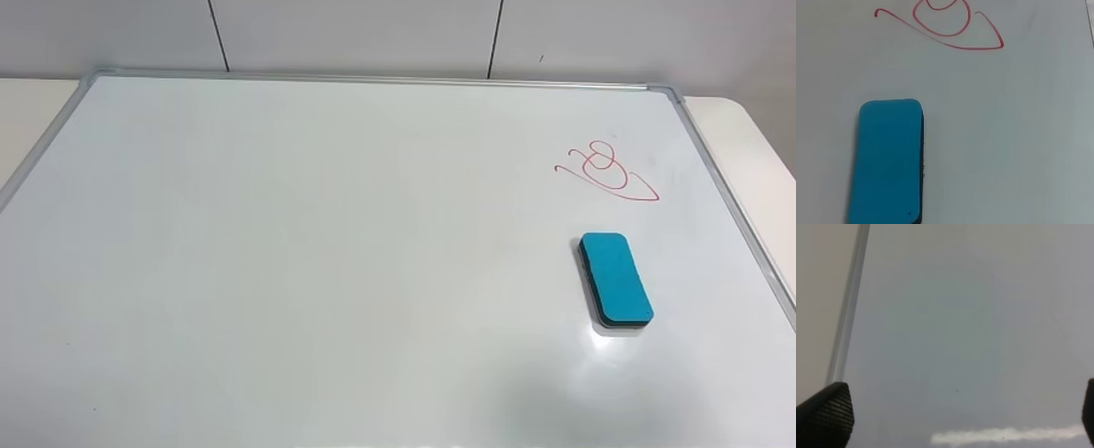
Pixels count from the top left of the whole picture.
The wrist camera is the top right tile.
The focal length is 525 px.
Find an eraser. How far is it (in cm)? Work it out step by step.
Position in the image: (888, 166)
Edge pixels: (853, 166), (923, 169)
Size in pixels = √((923 - 853)² + (169 - 166)²) = 70 px
Actual size ≈ 6.0 cm
Distance = focal length · actual size / size in pixels = 525 · 6.0 / 70 = 45.0 cm
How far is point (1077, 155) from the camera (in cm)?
47.2
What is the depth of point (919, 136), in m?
0.469
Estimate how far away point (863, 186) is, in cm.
43.8
